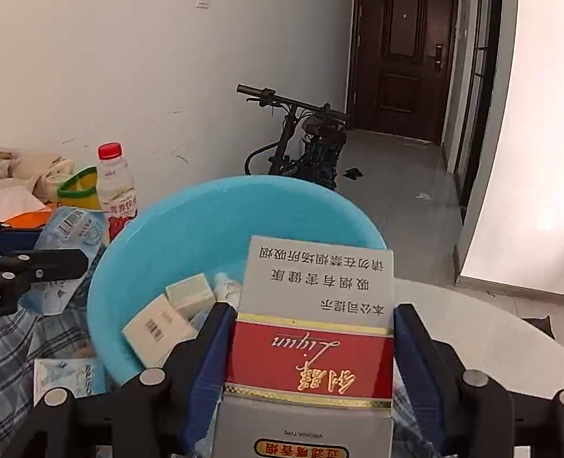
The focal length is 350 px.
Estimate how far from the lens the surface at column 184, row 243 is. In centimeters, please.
That's 43.0 cm.
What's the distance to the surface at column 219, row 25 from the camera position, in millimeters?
It's roughly 1339 mm from the lens.
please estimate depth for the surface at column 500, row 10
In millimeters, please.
It's 1575 mm away.
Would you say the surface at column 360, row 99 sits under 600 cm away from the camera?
yep
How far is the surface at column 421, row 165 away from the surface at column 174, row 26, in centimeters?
I get 271.2 cm.
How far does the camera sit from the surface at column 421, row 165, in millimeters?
About 3136 mm.
